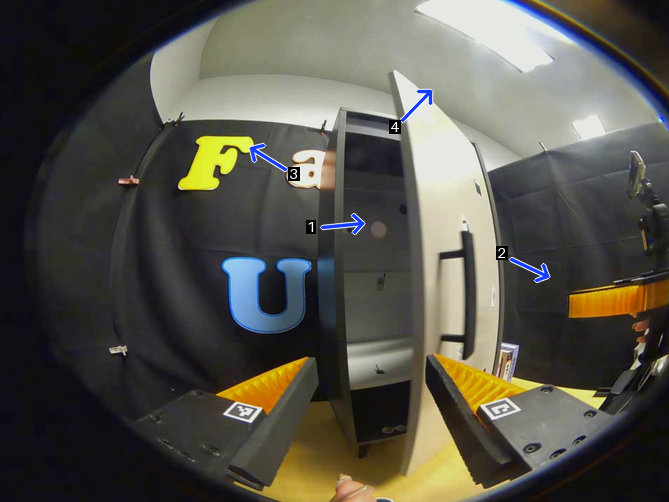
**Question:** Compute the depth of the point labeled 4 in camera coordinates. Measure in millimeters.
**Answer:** About 1518 millimeters from the camera.

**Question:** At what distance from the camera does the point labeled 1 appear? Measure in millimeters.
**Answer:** Close to 657 millimeters.

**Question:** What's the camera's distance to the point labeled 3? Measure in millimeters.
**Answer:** Looks like 815 millimeters.

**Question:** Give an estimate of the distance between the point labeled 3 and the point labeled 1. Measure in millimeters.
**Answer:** Around 623 millimeters.

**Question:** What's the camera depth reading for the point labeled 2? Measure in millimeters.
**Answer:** The point labeled 2 sits about 836 millimeters away.

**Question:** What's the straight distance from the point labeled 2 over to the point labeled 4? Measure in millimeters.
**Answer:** It's about 2123 millimeters.

